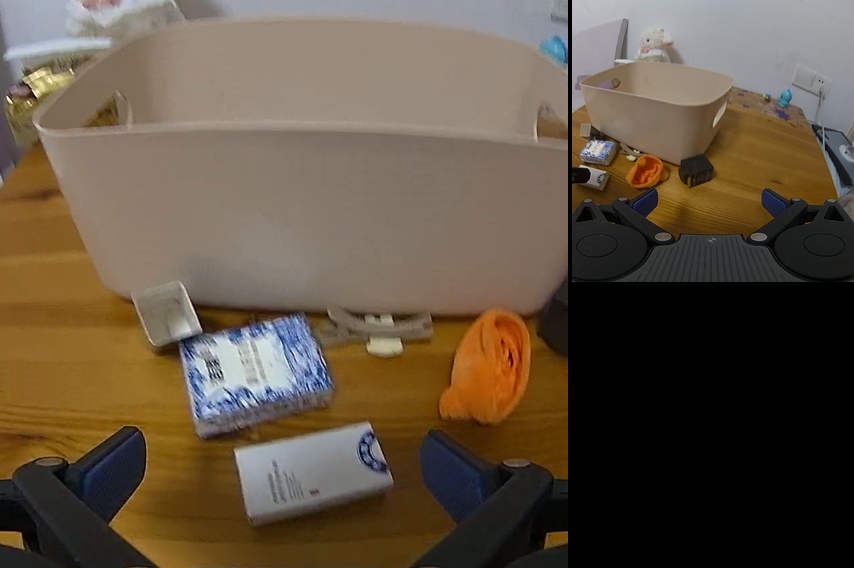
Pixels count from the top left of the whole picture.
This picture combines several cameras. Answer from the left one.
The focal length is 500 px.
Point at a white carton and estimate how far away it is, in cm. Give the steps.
Location: (315, 482)
Edge pixels: (241, 488), (385, 458)
Size in the image = sqrt((385 - 241)^2 + (488 - 458)^2) = 147 px
Real size ≈ 6.0 cm
Depth = focal length * real size / size in the image = 500 * 6.0 / 147 = 20.4 cm
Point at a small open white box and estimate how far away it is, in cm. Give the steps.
Location: (168, 315)
Edge pixels: (156, 287), (177, 342)
Size in the image = sqrt((177 - 156)^2 + (342 - 287)^2) = 59 px
Real size ≈ 2.7 cm
Depth = focal length * real size / size in the image = 500 * 2.7 / 59 = 22.9 cm
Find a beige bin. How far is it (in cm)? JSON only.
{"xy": [331, 194], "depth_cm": 20.2}
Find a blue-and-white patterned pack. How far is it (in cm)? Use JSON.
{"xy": [255, 374], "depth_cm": 22.0}
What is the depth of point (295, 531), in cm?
19.2
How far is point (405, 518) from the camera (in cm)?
19.4
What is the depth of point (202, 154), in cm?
19.1
